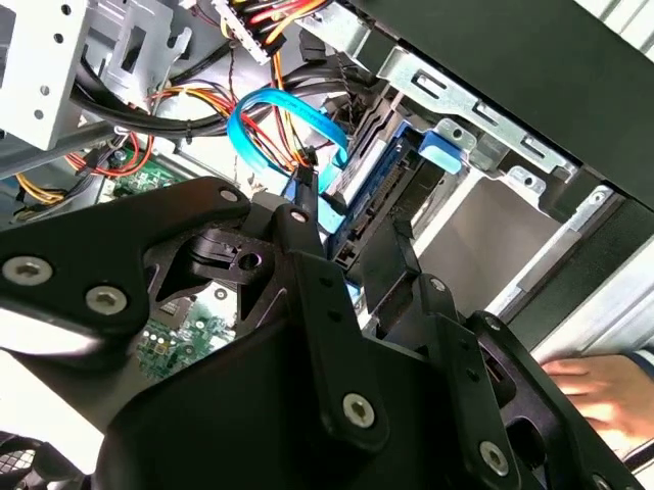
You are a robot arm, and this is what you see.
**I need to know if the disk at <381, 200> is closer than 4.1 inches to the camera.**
no

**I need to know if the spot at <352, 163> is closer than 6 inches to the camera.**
no

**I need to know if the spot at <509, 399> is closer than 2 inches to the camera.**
no

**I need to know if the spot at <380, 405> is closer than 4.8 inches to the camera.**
yes

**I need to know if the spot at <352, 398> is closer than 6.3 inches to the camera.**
yes

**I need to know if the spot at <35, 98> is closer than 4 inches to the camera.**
no

